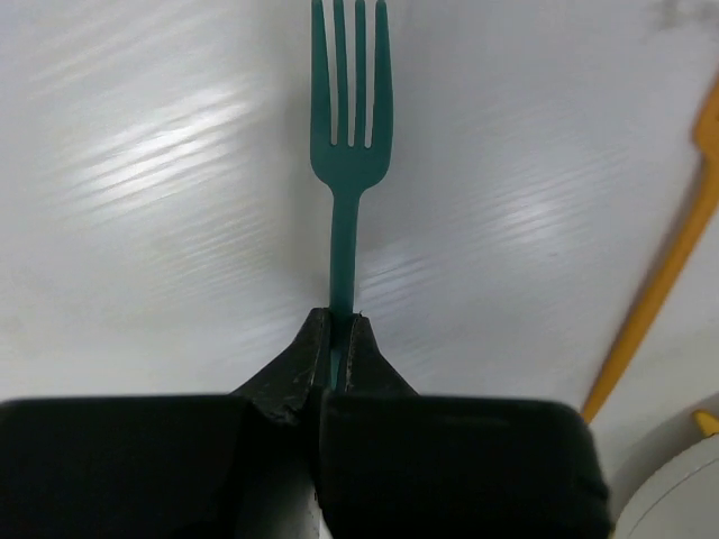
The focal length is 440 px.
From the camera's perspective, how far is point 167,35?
0.118m

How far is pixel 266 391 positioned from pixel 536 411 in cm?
5.8

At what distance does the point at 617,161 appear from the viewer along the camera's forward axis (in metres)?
0.148

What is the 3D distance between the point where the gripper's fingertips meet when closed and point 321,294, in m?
0.016

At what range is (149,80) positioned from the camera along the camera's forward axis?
0.402 feet

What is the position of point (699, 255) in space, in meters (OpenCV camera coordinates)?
(0.132, -0.007, 0.169)

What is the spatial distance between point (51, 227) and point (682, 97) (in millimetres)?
206

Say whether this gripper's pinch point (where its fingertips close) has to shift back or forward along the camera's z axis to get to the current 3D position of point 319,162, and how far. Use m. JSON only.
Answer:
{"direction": "back", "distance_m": 0.024}

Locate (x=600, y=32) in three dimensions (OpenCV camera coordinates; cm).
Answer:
(7.1, -7.1, 12.9)

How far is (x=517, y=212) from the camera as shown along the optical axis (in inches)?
6.02

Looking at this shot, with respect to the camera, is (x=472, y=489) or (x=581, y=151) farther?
(x=581, y=151)

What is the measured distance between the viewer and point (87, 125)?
4.97 inches

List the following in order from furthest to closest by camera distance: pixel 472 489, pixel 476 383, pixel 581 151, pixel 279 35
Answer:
pixel 476 383 → pixel 581 151 → pixel 279 35 → pixel 472 489

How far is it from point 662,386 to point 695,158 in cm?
10.8

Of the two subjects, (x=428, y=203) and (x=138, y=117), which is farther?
(x=428, y=203)

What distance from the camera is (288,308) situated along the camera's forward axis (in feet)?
0.529

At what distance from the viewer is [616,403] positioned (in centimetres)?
20.3

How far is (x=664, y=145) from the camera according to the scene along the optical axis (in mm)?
147

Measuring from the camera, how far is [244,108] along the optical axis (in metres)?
0.129

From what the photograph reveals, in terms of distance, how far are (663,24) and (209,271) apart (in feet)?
0.528

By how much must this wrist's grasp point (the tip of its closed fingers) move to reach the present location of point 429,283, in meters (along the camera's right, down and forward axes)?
(0.032, -0.013, 0.013)

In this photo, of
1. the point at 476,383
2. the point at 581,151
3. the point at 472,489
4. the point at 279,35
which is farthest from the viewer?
the point at 476,383

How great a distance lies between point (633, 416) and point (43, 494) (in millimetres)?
241

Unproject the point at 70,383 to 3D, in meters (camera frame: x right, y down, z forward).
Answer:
(-0.111, 0.042, 0.167)

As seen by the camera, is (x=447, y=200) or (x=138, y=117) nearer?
(x=138, y=117)

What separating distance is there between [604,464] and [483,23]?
0.706 ft

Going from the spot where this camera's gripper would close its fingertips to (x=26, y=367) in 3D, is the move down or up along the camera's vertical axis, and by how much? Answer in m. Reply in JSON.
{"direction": "down", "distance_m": 0.018}
